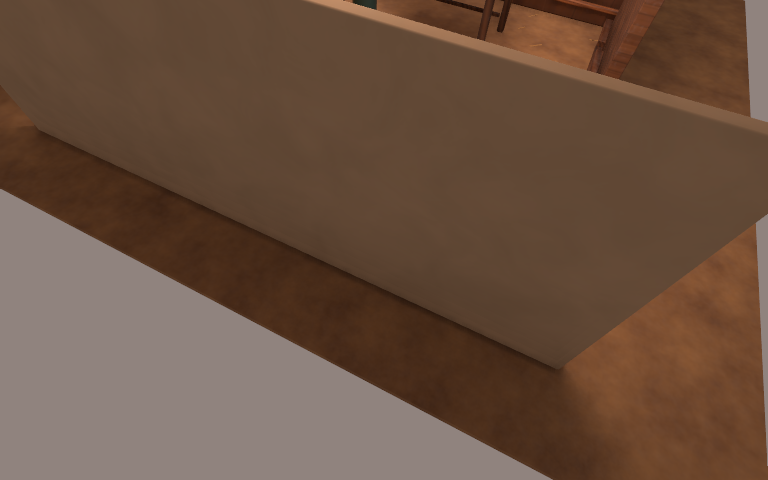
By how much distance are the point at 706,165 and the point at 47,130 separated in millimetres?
3629

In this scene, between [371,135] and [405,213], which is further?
[405,213]

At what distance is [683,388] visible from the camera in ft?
6.45

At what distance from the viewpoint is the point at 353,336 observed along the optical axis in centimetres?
205.9

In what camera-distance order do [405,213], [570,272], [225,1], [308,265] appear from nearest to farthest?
[225,1] < [570,272] < [405,213] < [308,265]

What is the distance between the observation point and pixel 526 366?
2.00 m

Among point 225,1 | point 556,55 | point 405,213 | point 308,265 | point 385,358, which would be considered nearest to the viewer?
point 225,1

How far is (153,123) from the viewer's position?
199.0cm

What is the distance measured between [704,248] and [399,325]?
1.35m

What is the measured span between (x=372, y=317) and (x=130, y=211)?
5.412 feet

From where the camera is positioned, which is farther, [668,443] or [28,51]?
[28,51]

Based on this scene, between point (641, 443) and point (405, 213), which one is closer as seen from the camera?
point (405, 213)

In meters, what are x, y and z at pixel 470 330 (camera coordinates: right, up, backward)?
(0.455, -0.476, -2.098)

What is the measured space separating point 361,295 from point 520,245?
3.349ft

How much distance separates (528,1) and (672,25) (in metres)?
1.44

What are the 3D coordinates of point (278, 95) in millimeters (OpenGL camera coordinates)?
(-374, 513, -1415)

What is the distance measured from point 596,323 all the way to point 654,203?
2.194 feet

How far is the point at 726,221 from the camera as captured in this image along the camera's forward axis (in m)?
1.01

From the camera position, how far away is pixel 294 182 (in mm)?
1801

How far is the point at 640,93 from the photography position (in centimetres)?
89.6

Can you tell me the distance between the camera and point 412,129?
1250mm

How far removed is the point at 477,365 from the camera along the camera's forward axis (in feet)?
6.55

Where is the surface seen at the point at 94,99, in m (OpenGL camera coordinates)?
(-1.515, 0.735, -2.087)
